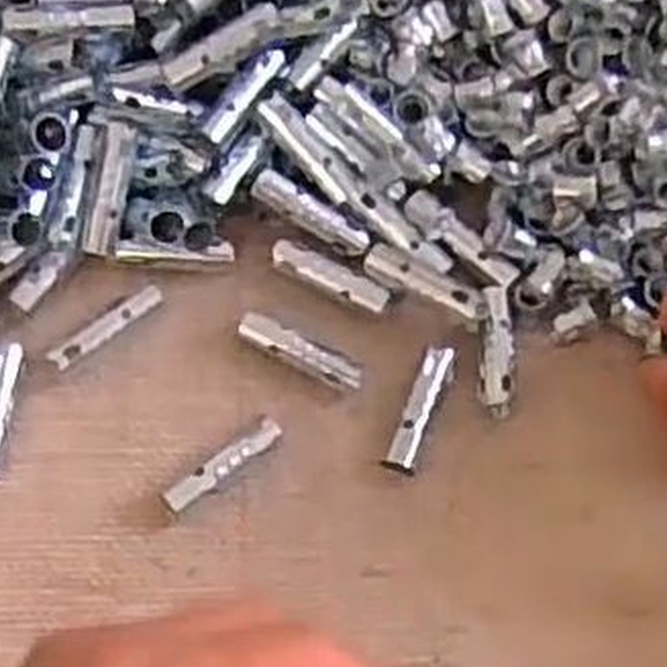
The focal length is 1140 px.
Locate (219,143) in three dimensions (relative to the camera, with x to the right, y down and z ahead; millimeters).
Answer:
(-34, -56, 340)

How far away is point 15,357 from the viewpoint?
32.9 cm

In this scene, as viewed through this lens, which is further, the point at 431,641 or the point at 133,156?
the point at 133,156

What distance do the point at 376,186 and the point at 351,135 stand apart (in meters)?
0.018

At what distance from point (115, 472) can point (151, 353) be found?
0.123 feet

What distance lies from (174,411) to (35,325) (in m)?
0.049

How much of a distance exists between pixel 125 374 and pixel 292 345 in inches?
1.97

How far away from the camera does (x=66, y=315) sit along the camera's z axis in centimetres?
34.0

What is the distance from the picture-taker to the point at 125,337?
0.340 m

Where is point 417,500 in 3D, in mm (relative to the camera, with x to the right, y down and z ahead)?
(24, 48, 327)

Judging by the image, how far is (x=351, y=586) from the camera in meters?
0.312

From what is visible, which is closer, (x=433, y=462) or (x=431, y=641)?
(x=431, y=641)

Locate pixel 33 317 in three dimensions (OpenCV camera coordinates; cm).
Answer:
(-8.9, -0.5, 33.8)

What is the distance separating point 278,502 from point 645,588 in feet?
0.338

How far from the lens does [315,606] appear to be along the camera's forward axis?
30.8 centimetres

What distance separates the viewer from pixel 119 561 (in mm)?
314

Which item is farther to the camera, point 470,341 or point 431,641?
point 470,341

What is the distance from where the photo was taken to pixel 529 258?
349 millimetres

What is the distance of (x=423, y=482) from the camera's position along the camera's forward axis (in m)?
0.329

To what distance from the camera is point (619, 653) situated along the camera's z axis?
11.82 inches

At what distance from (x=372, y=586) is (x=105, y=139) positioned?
151mm
